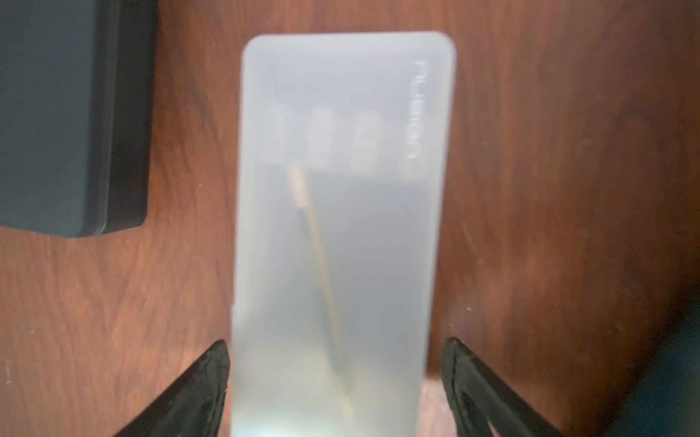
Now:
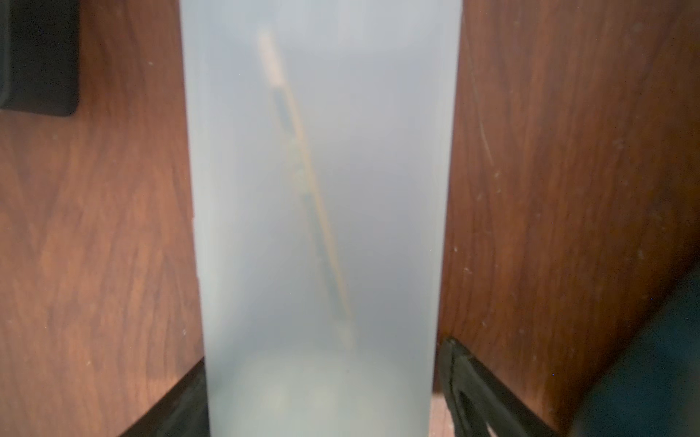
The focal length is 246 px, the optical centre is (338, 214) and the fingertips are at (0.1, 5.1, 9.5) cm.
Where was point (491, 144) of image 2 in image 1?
[473, 237]
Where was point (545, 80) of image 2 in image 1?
[514, 185]
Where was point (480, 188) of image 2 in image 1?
[467, 272]
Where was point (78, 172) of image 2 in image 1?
[144, 267]
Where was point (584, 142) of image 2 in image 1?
[553, 233]
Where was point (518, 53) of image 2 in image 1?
[488, 166]
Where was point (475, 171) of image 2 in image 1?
[461, 259]
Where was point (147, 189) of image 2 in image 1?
[196, 279]
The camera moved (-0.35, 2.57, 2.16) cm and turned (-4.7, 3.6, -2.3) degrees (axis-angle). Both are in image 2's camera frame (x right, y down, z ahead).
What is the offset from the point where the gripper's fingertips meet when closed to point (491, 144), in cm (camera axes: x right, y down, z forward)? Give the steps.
Same point in image 1: (473, 237)
Lens distortion: small
Without the rotation = (473, 237) rotated by (4.7, -3.6, 2.3) degrees = (452, 221)
Parallax in y = 221 - 144 = 77 px
Pixels from centre = 221 - 214 = 7 px
Depth = (focal length * move down - pixels from centre * move ahead) / parallax = (246 * 2.57 - 7 * 2.16) / 77 = (632.22 - 15.12) / 77 = 617.1 / 77 = 8.0 cm
Right of the camera = (x - centre x) * depth / focal length = (491 - 338) * 8.0 / 246 = 5.0 cm
Down from the camera = (y - centre y) * depth / focal length = (144 - 214) * 8.0 / 246 = -2.3 cm
From the fingertips = (right, down, depth) - fingertips = (5.0, -2.3, 8.0) - (0.1, 5.1, 9.5) = (4.9, -7.4, -1.5) cm
Between the fingers? no
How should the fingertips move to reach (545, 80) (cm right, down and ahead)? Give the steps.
Same point in image 1: (514, 185)
Lens distortion: small
Without the rotation = (514, 185) rotated by (4.7, -3.6, 2.3) degrees = (495, 173)
Parallax in y = 173 - 80 = 93 px
Pixels from centre = 173 - 214 = -41 px
Depth = (focal length * move down - pixels from centre * move ahead) / parallax = (246 * 2.57 - (-41) * 2.16) / 93 = (632.22 - (-88.56)) / 93 = 720.78 / 93 = 7.8 cm
Right of the camera ≈ 6.6 cm
Down from the camera ≈ -4.0 cm
From the fingertips = (right, down, depth) - fingertips = (6.6, -4.0, 7.8) - (0.1, 5.1, 9.5) = (6.5, -9.1, -1.7) cm
Between the fingers? no
